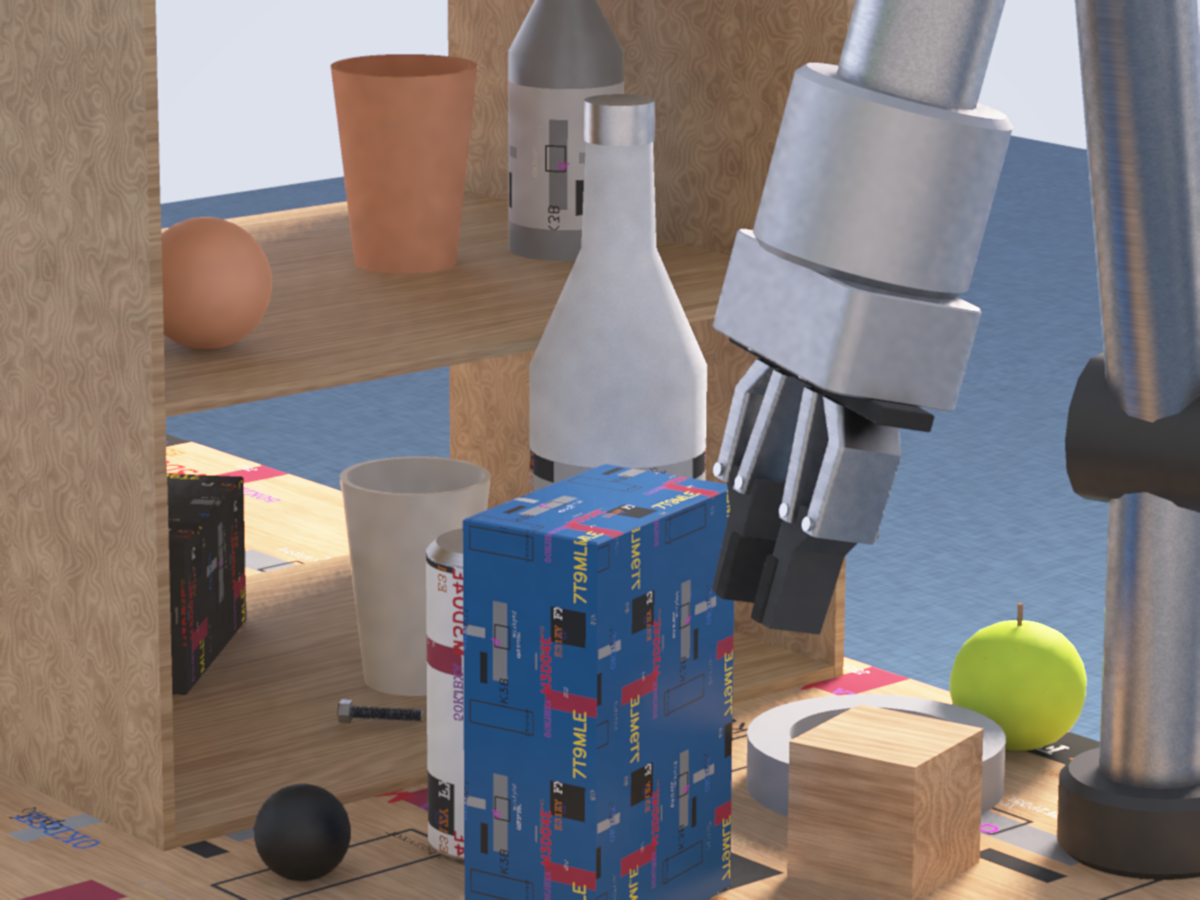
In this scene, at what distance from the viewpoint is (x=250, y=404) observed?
574.5 centimetres

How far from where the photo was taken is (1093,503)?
17.237ft

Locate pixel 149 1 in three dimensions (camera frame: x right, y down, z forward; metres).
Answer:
(-0.178, -0.178, 1.623)

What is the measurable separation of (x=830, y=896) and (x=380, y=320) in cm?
34.2

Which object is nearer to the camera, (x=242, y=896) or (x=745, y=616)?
(x=242, y=896)

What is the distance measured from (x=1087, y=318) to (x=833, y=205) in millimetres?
5045

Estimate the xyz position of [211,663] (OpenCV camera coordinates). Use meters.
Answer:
(-0.184, 0.101, 1.940)

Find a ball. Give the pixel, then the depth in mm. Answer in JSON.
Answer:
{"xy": [302, 832], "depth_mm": 1656}

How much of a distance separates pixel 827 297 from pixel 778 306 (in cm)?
2.9

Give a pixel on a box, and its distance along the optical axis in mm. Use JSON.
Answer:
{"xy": [598, 692], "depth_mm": 1563}

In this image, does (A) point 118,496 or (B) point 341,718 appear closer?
(A) point 118,496

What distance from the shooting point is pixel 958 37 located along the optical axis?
4.266ft

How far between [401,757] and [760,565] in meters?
0.479

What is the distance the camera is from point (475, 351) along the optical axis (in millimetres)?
1765

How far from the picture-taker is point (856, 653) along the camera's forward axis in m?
4.628

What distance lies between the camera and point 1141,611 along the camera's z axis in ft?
5.478

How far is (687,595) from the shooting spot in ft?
5.279

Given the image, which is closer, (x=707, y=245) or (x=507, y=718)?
(x=507, y=718)

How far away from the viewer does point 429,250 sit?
1.911 meters
